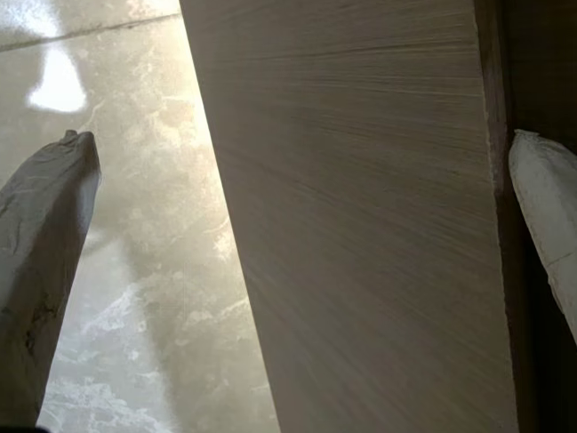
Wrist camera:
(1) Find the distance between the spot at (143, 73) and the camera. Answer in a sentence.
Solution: The distance from the camera to the spot at (143, 73) is 54.7 cm.
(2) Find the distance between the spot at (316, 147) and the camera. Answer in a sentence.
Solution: The distance from the camera to the spot at (316, 147) is 20.4 cm.
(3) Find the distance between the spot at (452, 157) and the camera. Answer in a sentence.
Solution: The distance from the camera to the spot at (452, 157) is 13.5 cm.
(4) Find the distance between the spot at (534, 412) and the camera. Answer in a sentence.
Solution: The distance from the camera to the spot at (534, 412) is 14.5 cm.
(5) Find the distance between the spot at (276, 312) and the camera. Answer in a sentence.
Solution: The distance from the camera to the spot at (276, 312) is 32.9 cm.
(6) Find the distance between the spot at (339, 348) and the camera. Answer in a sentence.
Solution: The distance from the camera to the spot at (339, 348) is 24.6 cm.
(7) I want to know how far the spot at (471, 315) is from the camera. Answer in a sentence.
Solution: The distance between the lens and the spot at (471, 315) is 14.7 cm.
